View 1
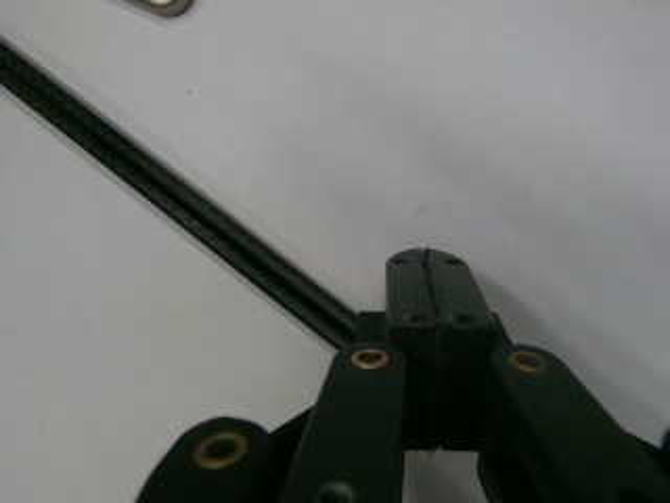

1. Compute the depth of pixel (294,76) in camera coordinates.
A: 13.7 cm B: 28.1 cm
A
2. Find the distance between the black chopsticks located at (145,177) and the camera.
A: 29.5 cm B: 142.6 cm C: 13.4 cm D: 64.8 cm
C
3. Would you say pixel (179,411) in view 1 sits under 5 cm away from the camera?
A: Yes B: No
B
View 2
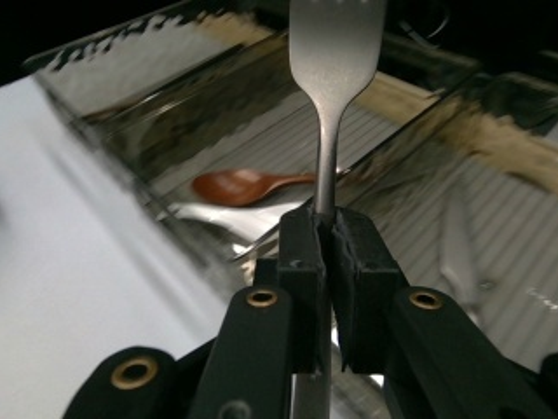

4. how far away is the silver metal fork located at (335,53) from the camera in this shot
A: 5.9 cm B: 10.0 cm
B
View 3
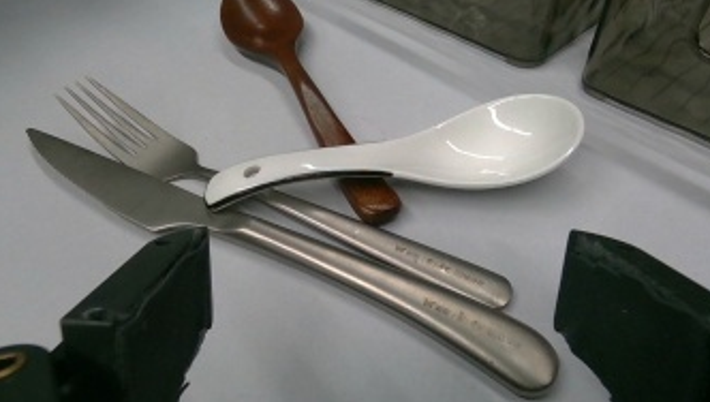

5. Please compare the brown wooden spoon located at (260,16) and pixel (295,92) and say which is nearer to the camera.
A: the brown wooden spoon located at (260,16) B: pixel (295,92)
B
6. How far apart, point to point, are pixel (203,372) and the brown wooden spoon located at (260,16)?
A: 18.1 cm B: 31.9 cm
A
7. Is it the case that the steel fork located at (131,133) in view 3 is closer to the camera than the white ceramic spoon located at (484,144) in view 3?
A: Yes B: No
B
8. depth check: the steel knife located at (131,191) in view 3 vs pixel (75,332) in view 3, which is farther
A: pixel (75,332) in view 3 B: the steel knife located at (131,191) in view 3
B
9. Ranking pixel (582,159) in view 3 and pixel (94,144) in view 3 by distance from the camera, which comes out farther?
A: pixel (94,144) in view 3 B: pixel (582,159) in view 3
A
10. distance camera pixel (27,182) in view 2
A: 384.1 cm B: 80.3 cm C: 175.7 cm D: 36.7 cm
D
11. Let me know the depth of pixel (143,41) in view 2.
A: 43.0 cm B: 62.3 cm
A
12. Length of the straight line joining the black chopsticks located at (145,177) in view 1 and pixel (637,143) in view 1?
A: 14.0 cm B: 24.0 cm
A
